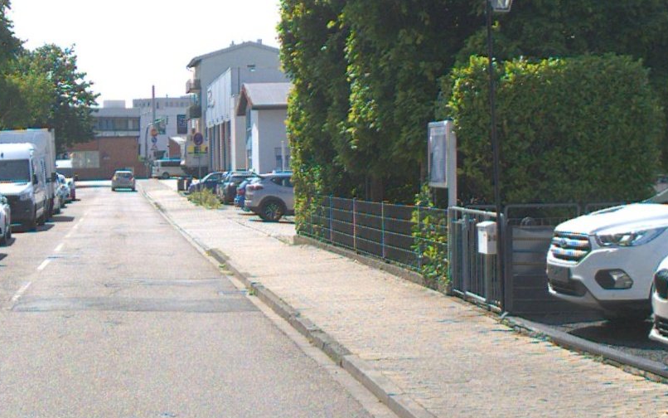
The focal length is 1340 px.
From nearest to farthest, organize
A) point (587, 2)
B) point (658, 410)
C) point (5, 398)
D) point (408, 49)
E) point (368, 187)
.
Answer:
point (658, 410)
point (5, 398)
point (587, 2)
point (408, 49)
point (368, 187)

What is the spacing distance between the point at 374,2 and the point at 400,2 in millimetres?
753

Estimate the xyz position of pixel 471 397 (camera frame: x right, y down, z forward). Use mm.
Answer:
(958, 1263, 9633)

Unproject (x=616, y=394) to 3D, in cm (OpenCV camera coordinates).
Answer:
(193, 121, 956)

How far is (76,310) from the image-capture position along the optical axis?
1611cm

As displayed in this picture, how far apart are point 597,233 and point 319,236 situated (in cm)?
1590

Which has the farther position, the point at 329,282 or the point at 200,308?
the point at 329,282

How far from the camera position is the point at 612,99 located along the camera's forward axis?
17.0 metres

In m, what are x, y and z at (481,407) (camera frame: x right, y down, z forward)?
(0.99, 1.29, 9.36)

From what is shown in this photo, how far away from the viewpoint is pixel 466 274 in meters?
16.3

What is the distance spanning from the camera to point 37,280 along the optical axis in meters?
20.9

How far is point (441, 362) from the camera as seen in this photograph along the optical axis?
36.7 feet

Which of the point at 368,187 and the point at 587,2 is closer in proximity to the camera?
the point at 587,2

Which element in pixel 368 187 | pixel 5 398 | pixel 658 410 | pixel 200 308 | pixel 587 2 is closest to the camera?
pixel 658 410

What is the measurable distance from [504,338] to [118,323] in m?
4.52

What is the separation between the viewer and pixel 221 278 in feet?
71.3

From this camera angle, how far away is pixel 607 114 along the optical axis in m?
17.0

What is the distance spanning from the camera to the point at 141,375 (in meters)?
10.9

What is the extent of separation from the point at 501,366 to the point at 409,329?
8.57 ft

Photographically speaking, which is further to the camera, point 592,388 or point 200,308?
point 200,308

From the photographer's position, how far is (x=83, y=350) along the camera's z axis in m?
12.3

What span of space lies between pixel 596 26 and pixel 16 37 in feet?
163

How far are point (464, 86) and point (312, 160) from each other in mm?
11742
